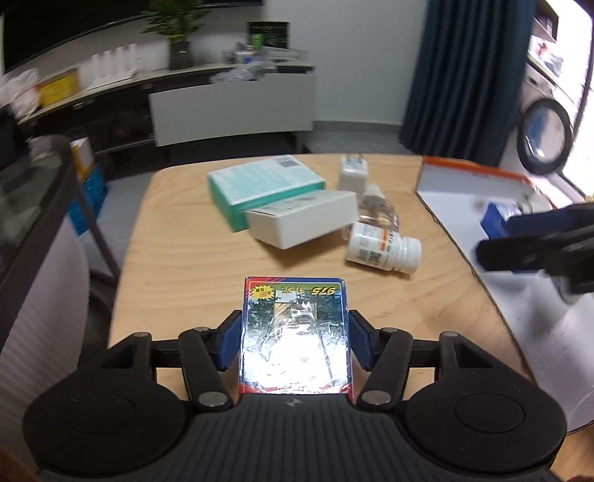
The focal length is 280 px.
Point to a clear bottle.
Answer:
(377, 213)

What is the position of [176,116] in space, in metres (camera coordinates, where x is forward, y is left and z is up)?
(0.816, 0.419, 0.477)

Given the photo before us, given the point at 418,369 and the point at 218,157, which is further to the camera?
the point at 218,157

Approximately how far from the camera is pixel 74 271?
0.31 metres

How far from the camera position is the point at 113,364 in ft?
0.23

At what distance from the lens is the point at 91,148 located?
0.82 metres

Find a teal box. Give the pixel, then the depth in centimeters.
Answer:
(259, 189), 24.8 centimeters

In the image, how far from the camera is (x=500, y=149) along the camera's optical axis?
899mm

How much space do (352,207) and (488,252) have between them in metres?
0.12

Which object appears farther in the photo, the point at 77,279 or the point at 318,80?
the point at 318,80

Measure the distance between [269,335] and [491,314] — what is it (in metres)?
0.20

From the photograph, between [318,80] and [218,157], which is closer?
[218,157]

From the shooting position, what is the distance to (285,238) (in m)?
0.20

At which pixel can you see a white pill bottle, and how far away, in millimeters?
[382,248], 205 millimeters

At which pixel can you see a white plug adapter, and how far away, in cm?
(353, 176), 27.0 cm

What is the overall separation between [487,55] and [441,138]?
1.717 feet

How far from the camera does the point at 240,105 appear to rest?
34.24 inches

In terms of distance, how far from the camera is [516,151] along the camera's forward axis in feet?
4.33

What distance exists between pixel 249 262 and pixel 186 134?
2.846 feet

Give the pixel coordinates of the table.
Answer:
[192,260]

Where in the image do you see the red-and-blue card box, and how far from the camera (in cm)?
(294,334), 12.8 cm

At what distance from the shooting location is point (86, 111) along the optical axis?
744 mm

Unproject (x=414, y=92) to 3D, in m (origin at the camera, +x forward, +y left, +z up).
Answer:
(1.290, -0.682, 0.922)
